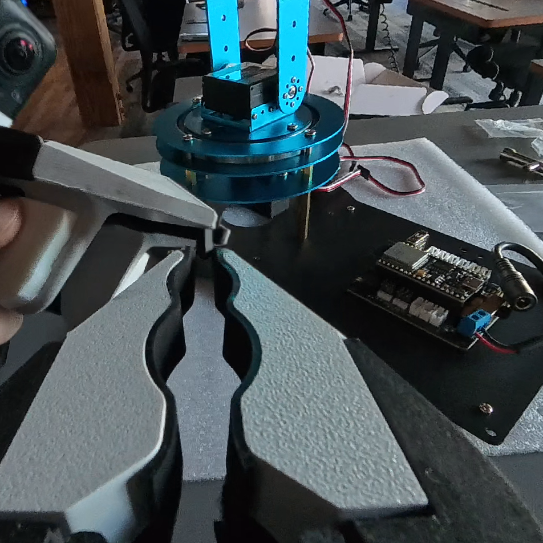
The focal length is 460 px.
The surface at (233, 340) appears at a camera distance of 10.5 centimetres.
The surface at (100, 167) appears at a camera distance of 14.6 centimetres.
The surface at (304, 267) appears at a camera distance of 28.9 centimetres.
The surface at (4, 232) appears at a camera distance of 14.7 centimetres.
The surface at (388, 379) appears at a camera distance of 8.8 centimetres.
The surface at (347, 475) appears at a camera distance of 6.9 centimetres.
